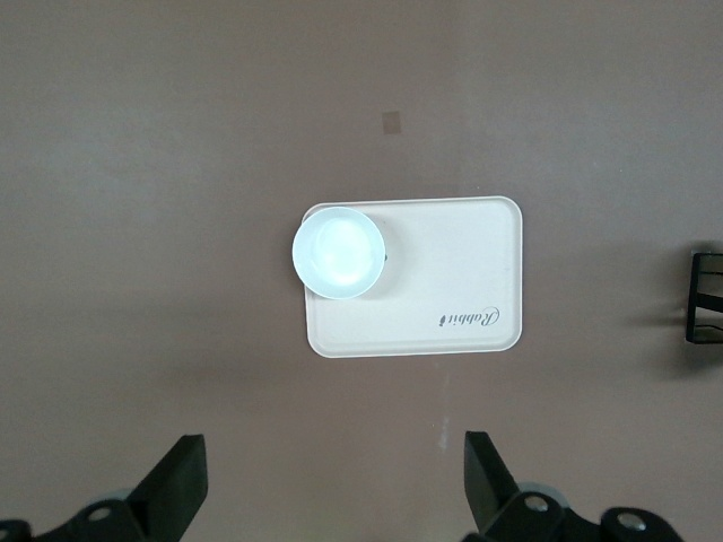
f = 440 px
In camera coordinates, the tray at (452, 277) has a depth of 620 millimeters.
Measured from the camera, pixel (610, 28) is 578 millimeters away.
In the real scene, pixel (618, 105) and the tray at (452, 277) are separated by 324 millimeters, point to point.
